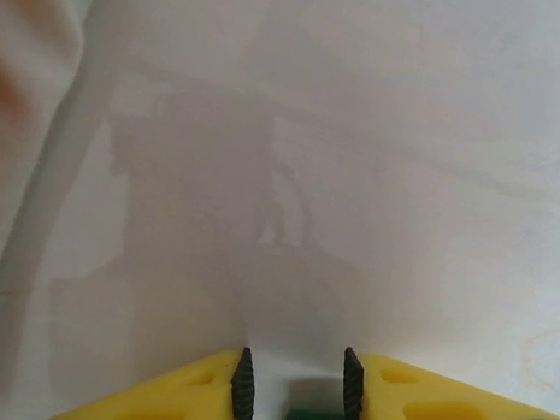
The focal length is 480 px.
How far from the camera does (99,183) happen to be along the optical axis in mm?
83

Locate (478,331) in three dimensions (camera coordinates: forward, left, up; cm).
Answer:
(10.1, -4.3, -2.6)

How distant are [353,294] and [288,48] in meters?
0.049

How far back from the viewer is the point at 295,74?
0.087 meters

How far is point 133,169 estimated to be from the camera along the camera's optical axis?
84 millimetres

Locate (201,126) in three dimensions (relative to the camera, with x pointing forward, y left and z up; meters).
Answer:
(0.085, 0.014, 0.015)

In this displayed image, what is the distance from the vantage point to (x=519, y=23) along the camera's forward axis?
0.308 ft

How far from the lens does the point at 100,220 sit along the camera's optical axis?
8.4 centimetres

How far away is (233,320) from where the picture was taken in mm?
91

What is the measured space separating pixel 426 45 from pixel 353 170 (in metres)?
0.028

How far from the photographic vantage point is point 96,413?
0.227ft

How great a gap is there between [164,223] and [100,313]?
2.0 cm

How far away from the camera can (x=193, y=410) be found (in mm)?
70

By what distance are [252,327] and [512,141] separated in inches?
2.58

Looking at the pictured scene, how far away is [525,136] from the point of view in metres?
0.097

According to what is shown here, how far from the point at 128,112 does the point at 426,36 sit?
58 mm

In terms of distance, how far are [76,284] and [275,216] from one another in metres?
0.037

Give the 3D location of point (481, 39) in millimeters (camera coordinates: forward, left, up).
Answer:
(93, -40, 34)
